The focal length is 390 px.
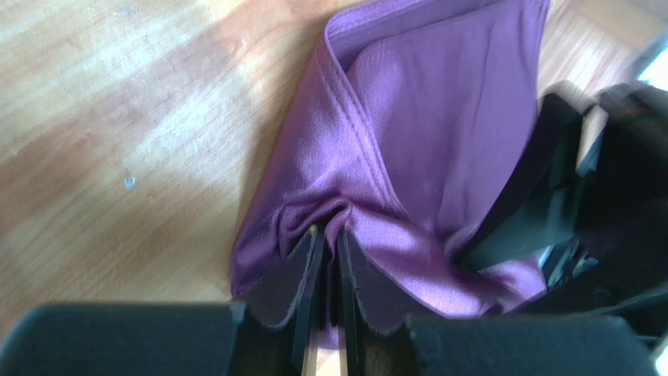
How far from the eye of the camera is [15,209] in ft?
0.301

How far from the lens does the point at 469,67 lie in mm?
197

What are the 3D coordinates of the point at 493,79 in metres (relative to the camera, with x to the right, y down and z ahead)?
(0.089, -0.061, 0.214)

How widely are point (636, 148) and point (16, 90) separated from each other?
0.192 metres

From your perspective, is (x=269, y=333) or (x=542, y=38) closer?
(x=269, y=333)

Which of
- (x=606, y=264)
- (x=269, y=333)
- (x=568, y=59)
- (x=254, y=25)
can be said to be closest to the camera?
(x=269, y=333)

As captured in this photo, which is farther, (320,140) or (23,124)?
(320,140)

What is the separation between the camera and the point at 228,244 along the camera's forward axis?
0.134 m

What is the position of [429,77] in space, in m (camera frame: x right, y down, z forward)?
(0.044, -0.052, 0.179)

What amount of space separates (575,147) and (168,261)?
160 millimetres

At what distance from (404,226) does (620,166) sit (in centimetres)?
8.9

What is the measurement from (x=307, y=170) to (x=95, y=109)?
0.068 m

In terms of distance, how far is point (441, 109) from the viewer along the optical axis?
0.628 ft

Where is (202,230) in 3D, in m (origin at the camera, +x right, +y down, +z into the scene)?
(-0.043, 0.014, 0.126)

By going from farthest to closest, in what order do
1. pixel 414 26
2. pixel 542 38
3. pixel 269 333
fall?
1. pixel 542 38
2. pixel 414 26
3. pixel 269 333

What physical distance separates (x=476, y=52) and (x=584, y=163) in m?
0.077

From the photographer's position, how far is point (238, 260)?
13.4 centimetres

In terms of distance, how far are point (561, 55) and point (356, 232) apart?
223 millimetres

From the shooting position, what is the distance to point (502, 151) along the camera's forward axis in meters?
0.242

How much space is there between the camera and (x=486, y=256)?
20.6 centimetres

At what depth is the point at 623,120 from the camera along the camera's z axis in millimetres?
145

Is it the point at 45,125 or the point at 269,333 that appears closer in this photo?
the point at 269,333

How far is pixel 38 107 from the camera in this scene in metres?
0.090
